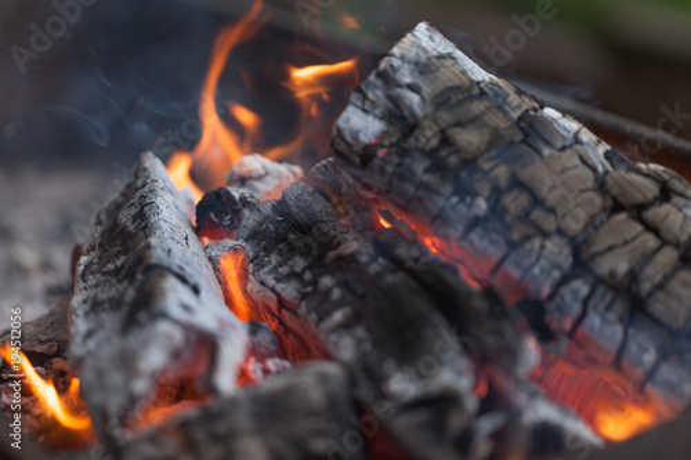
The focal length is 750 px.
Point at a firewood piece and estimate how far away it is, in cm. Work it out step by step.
Pixel: (148, 303)
Edges: (118, 435), (151, 154)
Size in the image = sqrt((151 - 118)^2 + (435 - 154)^2) = 283 px
Real size: about 13.0 cm
Distance from the camera = focal length * real size / size in the image = 750 * 13.0 / 283 = 34.5 cm
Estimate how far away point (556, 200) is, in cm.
35.6
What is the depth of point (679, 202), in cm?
37.2
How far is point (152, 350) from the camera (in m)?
0.314
